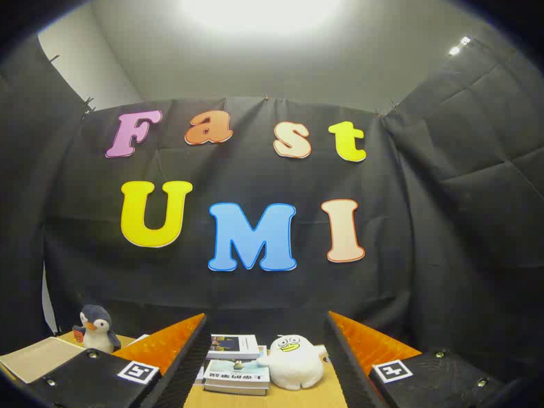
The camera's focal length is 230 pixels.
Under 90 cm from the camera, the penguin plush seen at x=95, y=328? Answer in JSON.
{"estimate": true}

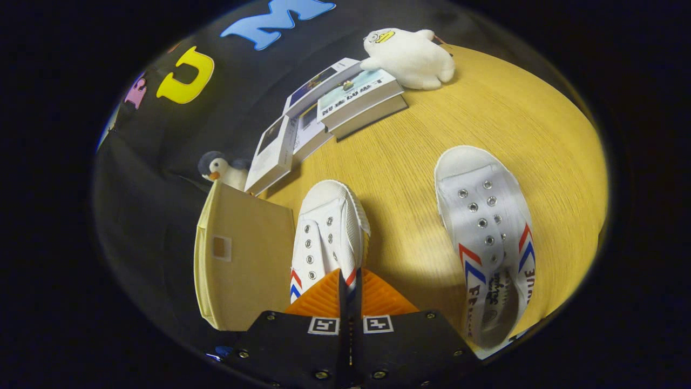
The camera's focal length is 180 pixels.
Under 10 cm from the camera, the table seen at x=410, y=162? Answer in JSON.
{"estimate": false}

